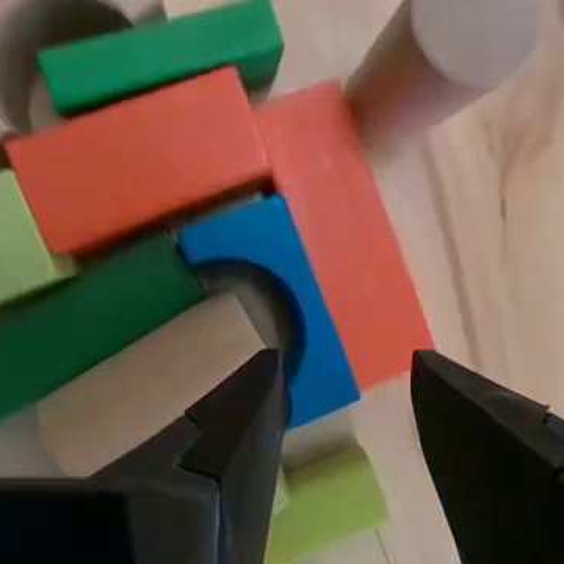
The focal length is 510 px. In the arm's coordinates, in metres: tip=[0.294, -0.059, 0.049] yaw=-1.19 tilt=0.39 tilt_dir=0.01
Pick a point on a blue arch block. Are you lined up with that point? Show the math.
Blue arch block: pixel (321, 342)
Where the gripper would land: (326, 353)
Error right in the picture ≈ -0.002 m
Error up in the picture ≈ 0.004 m
Picture right, in the arm's axes = (cos(yaw), sin(yaw)) = (cos(-1.19), sin(-1.19)) = (0.372, -0.928)
Picture up, in the arm's axes = (-sin(yaw), cos(yaw)) = (0.928, 0.372)
Move = error right × picture right + error up × picture up = -0.002 × (0.372, -0.928) + 0.004 × (0.928, 0.372) = (0.003, 0.003) m
New position = tip + move = (0.294, -0.059) + (0.003, 0.003) = (0.297, -0.056) m
Distance to move = √(0.003² + 0.003²) = 0.004 m
Lined up (within 0.02 m)? 0.004 < 0.02, so yes
